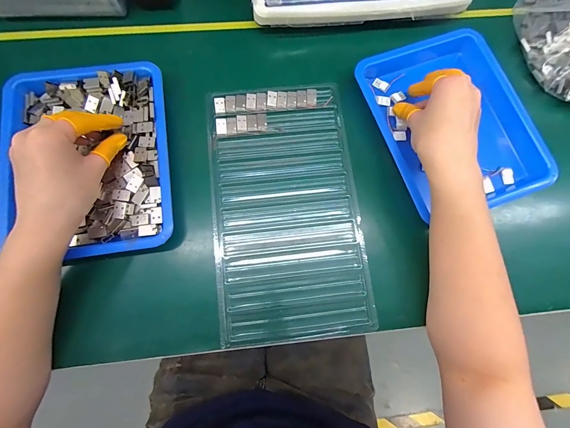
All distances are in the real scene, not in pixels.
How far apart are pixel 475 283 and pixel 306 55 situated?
13.48 inches

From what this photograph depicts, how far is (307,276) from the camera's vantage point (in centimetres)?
31.7

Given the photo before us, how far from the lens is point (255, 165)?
1.106ft

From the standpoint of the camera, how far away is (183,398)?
1.367 ft

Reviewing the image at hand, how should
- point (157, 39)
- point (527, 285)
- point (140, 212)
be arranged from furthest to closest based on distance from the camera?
point (157, 39) → point (527, 285) → point (140, 212)

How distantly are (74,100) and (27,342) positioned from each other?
0.836 ft

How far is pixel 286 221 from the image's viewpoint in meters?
0.328

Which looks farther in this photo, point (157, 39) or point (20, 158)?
point (157, 39)

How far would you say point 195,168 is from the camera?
324 mm

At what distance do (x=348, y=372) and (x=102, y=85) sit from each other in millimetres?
519

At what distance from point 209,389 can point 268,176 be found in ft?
1.097

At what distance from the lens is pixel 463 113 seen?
0.261 meters

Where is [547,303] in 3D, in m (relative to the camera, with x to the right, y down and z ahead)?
(0.294, 0.100, 0.317)

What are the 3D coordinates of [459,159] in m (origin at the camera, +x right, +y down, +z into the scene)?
(0.157, -0.049, 0.254)

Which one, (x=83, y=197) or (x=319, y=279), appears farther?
(x=319, y=279)

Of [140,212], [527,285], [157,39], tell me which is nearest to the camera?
[140,212]

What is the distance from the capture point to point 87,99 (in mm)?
325

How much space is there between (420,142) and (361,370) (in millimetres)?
385

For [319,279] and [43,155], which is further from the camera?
[319,279]

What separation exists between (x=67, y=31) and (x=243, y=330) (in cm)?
44.9

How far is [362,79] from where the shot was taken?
1.112 feet

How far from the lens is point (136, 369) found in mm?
1009

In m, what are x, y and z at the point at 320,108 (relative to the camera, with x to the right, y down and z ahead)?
(0.044, -0.130, 0.349)
